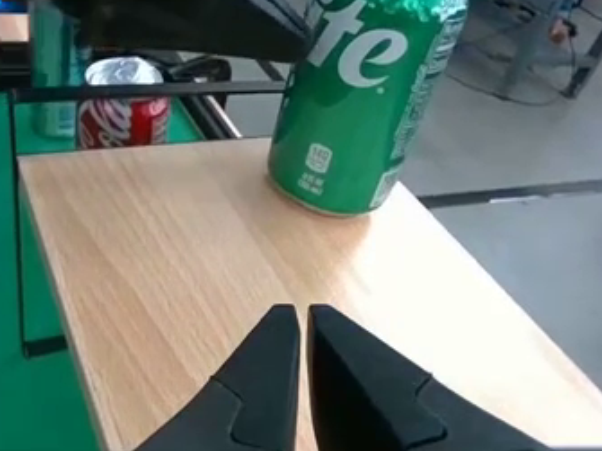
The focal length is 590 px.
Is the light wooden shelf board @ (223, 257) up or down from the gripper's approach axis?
down
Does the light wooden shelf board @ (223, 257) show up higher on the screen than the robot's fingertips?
yes
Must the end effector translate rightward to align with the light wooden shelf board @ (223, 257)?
no
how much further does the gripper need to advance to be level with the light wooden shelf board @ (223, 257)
14.0cm
